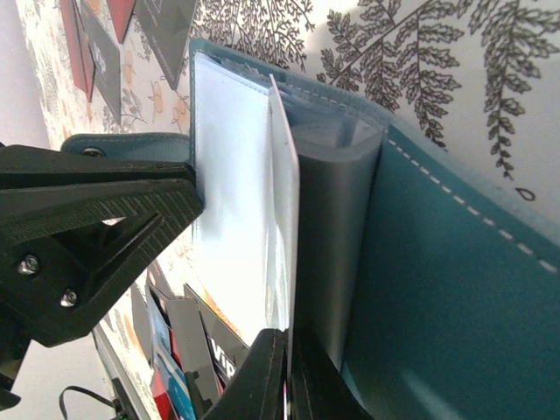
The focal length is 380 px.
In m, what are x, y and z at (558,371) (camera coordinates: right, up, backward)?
(0.046, -0.027, -0.061)

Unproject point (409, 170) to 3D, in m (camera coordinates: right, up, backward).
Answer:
(0.027, 0.008, -0.077)

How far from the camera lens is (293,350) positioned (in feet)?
0.259

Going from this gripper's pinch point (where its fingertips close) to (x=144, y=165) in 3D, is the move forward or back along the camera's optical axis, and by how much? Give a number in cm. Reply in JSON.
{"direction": "forward", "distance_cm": 5.0}

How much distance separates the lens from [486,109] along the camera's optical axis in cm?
6.5

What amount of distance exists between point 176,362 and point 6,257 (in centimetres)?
16.4

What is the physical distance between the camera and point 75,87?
354 mm

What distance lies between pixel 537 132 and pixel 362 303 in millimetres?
56

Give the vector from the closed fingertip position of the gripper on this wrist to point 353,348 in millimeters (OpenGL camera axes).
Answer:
(18, -4, -10)

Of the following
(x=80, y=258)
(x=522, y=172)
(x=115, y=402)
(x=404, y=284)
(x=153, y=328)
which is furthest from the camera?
(x=115, y=402)

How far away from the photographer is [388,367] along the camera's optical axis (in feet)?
0.311

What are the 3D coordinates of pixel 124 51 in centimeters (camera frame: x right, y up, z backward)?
(-8.9, 9.1, -21.6)

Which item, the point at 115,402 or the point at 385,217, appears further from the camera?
the point at 115,402

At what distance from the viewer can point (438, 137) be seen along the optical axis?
73 mm

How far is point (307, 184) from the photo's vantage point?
3.21 inches

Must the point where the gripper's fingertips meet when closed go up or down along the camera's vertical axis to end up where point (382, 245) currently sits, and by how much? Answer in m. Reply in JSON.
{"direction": "up", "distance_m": 0.027}

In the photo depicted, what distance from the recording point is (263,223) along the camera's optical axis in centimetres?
11.5

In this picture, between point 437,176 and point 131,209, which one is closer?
point 437,176

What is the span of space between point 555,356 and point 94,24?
300 mm

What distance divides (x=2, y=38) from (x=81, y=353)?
60.3cm

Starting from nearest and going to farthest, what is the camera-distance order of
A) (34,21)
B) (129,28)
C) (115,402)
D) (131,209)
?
(131,209) → (129,28) → (34,21) → (115,402)

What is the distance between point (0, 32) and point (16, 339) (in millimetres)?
663

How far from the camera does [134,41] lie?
0.657ft

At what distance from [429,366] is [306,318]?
3.1 centimetres

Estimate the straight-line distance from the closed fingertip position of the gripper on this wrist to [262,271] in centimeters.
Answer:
3.0

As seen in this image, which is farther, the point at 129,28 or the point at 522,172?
the point at 129,28

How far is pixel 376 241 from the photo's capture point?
0.089 m
